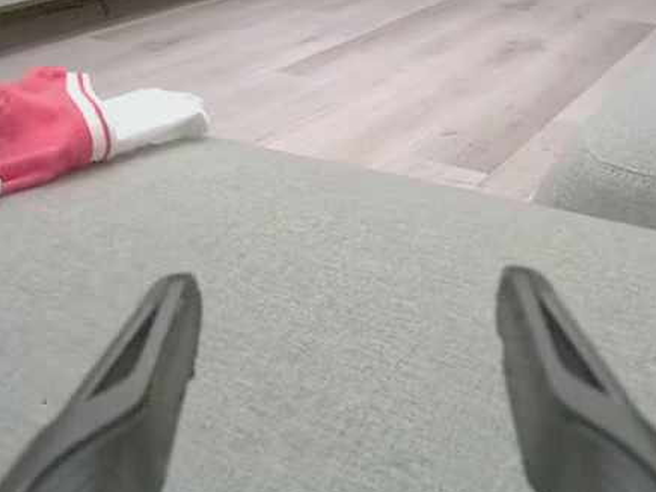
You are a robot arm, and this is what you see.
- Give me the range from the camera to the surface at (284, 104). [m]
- 1.661 m.
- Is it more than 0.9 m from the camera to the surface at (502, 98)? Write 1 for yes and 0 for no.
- 1
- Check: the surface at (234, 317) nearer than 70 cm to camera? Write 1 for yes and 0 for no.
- 1
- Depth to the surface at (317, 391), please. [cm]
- 25.4 cm.
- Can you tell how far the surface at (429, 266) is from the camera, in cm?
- 32.8 cm.
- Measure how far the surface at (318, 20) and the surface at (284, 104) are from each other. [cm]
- 78.8 cm.
